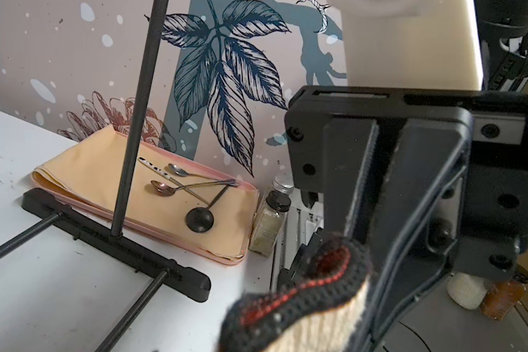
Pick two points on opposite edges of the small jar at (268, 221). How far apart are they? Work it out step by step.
True size ≈ 11.2 cm
Edges: (256, 252), (280, 192)
Apparent size = √((280 − 256)² + (252 − 192)²) = 65 px
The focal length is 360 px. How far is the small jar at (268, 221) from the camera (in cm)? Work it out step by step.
Depth = focal length × true size / apparent size = 360 × 11.2 / 65 = 62.0 cm
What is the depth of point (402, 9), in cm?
10.8
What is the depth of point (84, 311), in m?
0.449
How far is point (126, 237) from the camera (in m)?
0.546
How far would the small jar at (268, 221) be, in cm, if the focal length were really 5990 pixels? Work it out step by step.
Depth = focal length × true size / apparent size = 5990 × 11.2 / 65 = 1032.1 cm
